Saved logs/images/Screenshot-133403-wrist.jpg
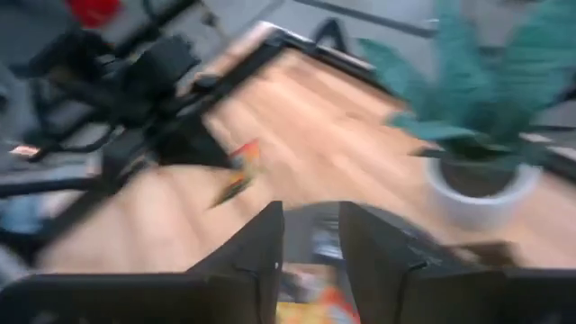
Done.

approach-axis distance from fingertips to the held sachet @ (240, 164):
7.7 inches
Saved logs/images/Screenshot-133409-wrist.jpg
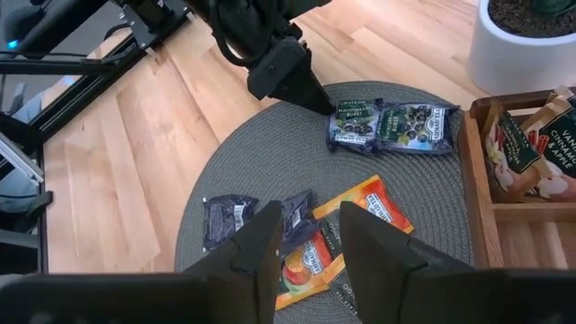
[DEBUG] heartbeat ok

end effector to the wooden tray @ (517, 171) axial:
3.7 inches
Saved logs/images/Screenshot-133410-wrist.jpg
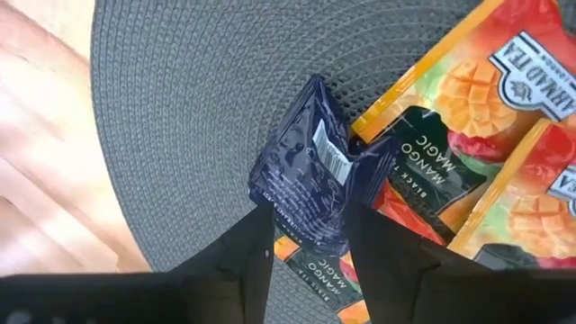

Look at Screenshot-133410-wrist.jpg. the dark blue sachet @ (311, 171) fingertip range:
1.1 inches
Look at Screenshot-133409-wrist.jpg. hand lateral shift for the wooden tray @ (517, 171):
Right 6.0 inches
